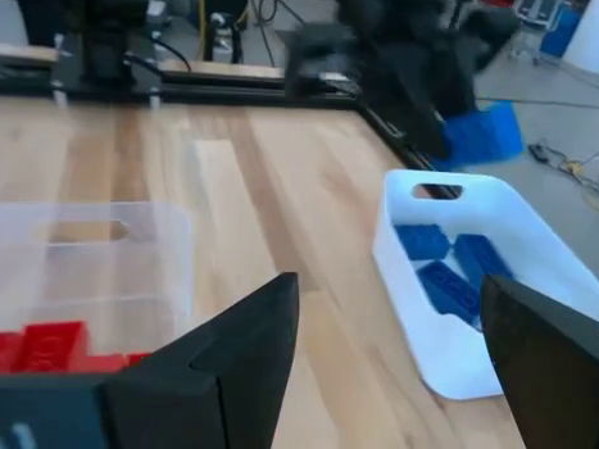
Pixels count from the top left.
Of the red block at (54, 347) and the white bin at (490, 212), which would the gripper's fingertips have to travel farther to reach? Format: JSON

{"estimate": "white bin"}

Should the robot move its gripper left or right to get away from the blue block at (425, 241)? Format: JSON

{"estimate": "left"}

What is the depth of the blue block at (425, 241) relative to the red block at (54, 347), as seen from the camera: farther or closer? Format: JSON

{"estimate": "farther"}

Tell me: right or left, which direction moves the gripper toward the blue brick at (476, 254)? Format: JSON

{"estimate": "right"}

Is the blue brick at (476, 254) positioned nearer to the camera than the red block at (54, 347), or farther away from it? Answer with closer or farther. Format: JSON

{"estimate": "farther"}

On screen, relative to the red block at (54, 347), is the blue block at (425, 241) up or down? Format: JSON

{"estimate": "up"}

